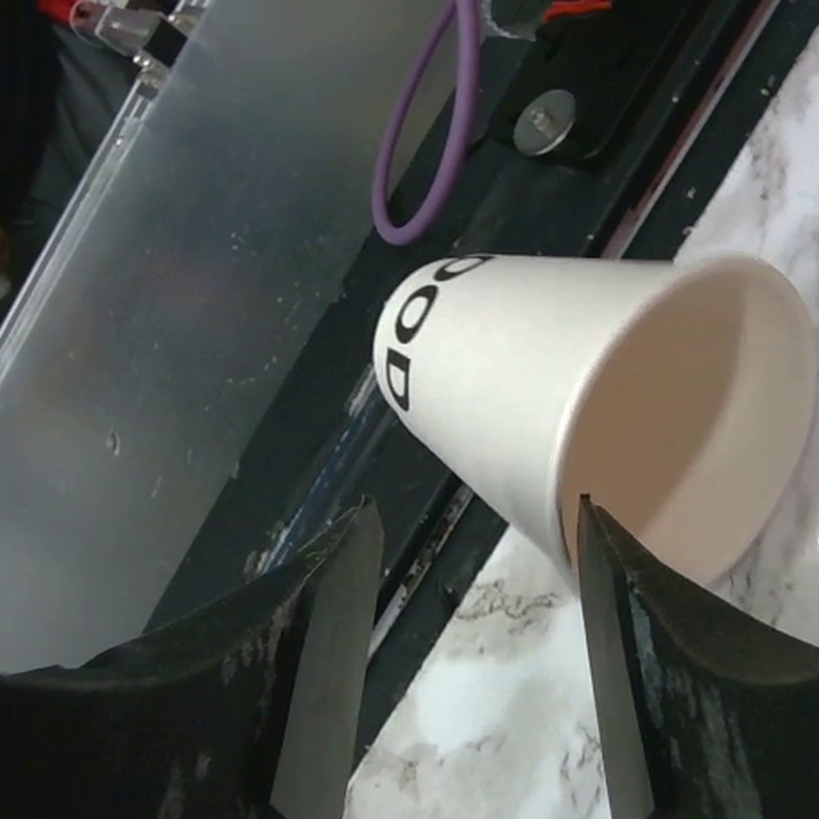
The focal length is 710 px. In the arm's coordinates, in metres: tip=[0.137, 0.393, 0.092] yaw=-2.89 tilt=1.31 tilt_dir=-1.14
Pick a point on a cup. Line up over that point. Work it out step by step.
Cup: at (604, 350)
Where the gripper would land: (511, 539)
Gap right in the picture ≈ 0.035 m
Gap up in the picture ≈ 0.029 m
Picture right, in the arm's axes = (cos(yaw), sin(yaw)) = (cos(-2.89), sin(-2.89)) = (-0.969, -0.249)
Picture up, in the arm's axes = (-sin(yaw), cos(yaw)) = (0.249, -0.969)
Move = gap right × picture right + gap up × picture up = 0.035 × (-0.969, -0.249) + 0.029 × (0.249, -0.969) = (-0.027, -0.037) m
New position = tip + move = (0.137, 0.393) + (-0.027, -0.037) = (0.110, 0.356) m
Length of the move = √((-0.027)² + (-0.037)²) = 0.046 m
Lined up before moving (within 0.02 m)? 0.046 ≥ 0.02, so no
